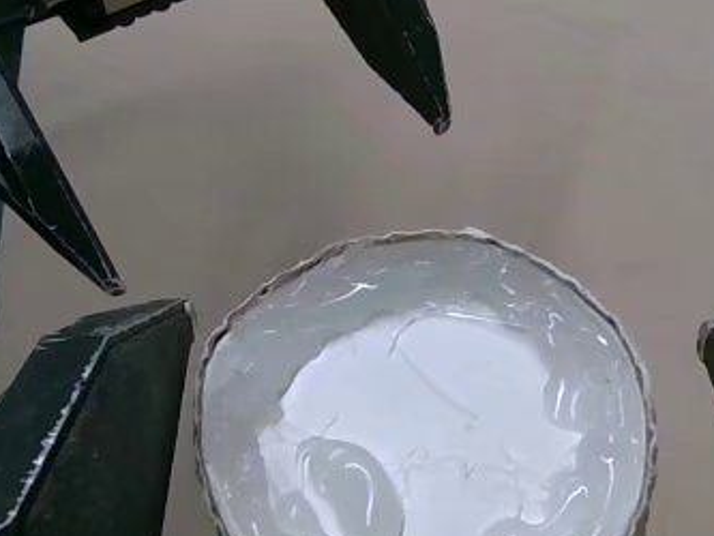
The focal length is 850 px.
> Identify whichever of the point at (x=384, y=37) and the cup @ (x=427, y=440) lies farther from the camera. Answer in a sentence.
Of the pair the point at (x=384, y=37) and the cup @ (x=427, y=440), the one farther out is the point at (x=384, y=37).
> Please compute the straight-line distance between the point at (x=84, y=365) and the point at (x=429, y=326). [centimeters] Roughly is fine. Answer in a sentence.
The estimated distance from the point at (x=429, y=326) to the point at (x=84, y=365) is 6 cm.
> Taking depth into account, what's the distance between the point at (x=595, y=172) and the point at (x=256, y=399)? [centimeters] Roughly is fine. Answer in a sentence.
In the real scene, the point at (x=595, y=172) and the point at (x=256, y=399) are separated by 23 cm, point to point.
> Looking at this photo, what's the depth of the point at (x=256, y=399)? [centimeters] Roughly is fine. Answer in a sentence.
The distance from the camera to the point at (x=256, y=399) comes out to 12 cm.
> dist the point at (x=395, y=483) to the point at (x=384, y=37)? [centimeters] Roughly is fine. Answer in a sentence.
A straight line from the point at (x=395, y=483) to the point at (x=384, y=37) would be 11 cm long.
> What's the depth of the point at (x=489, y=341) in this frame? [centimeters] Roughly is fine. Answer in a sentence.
From the viewpoint of this photo, the point at (x=489, y=341) is 12 cm away.
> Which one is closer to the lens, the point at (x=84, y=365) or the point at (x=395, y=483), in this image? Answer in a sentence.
Weighing the point at (x=84, y=365) against the point at (x=395, y=483) for camera distance, the nearer is the point at (x=84, y=365).
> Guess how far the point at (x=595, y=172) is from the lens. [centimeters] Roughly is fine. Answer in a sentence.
The picture puts the point at (x=595, y=172) at a depth of 32 cm.
